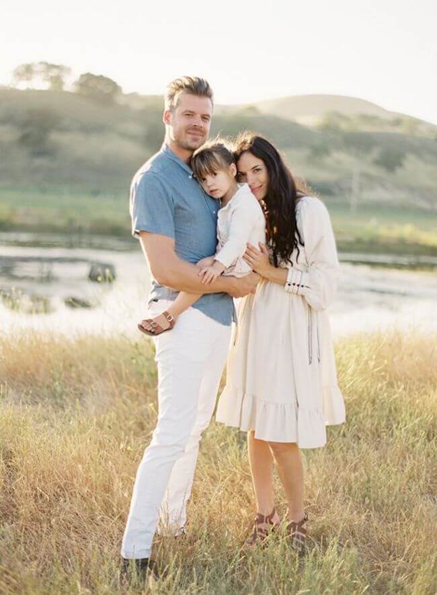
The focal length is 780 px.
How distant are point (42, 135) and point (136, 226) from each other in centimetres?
4915

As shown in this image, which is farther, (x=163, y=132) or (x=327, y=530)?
(x=163, y=132)

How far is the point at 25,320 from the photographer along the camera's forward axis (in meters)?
8.28

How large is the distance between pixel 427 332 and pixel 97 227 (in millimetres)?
25554

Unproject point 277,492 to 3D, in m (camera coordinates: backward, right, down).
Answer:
(-4.31, 0.33, 1.07)

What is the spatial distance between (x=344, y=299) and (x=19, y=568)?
14520mm

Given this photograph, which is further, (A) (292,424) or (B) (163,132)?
(B) (163,132)

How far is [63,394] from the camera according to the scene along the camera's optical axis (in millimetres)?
6363

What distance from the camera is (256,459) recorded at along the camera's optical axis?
3875mm

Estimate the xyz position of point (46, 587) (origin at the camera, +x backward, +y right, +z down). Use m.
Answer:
(-3.21, -0.70, 1.19)

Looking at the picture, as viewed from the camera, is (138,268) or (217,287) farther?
(138,268)

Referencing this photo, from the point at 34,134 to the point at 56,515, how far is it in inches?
1917

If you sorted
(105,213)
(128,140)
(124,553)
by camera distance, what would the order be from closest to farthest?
(124,553) → (105,213) → (128,140)

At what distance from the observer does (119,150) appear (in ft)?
164

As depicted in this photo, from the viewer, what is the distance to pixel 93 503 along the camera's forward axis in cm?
400

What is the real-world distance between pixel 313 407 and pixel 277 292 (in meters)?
0.57

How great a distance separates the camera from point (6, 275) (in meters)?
19.1

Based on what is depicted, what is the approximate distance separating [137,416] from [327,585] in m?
2.63

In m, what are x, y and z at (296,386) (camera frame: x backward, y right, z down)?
(-3.65, 0.36, 0.41)

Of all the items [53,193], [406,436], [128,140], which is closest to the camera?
[406,436]

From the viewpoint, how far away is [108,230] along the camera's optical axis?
32.3 metres

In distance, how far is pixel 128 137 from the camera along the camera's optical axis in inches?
2020

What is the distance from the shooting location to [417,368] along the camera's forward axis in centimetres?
660
